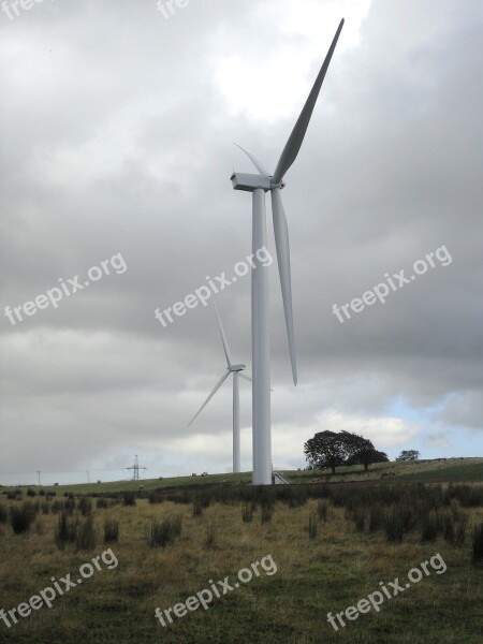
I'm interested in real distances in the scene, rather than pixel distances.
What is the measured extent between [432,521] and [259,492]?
16.0 metres

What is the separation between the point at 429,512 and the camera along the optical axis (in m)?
23.2

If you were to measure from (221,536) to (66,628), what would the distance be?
930 centimetres

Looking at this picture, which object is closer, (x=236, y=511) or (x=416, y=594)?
(x=416, y=594)

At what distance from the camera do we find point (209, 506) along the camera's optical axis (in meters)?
30.0

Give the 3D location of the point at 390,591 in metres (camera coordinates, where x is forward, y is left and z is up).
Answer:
(13.34, -2.85, -5.17)

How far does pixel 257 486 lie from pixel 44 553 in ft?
73.1

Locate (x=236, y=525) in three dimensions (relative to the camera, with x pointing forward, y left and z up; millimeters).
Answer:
(22609, 157, -6601)

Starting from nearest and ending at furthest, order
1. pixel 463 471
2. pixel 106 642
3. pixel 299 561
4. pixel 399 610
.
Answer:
pixel 106 642 → pixel 399 610 → pixel 299 561 → pixel 463 471

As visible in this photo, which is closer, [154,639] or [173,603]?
[154,639]

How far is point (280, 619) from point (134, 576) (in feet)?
12.9

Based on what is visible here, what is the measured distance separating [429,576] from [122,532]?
10.0 metres

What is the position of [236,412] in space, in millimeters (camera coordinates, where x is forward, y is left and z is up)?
(73062, 507, -9512)

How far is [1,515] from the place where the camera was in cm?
2548

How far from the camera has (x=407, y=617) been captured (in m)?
11.7

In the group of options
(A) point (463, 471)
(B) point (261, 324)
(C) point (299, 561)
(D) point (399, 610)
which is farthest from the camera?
(A) point (463, 471)

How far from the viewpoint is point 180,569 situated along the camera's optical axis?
15.0 meters

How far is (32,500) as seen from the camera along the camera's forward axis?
36.8 meters

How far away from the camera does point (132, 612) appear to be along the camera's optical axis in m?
11.9

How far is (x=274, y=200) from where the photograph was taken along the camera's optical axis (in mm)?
46500

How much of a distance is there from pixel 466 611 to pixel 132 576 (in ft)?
21.2

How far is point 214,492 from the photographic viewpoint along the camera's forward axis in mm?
40250

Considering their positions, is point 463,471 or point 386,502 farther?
point 463,471
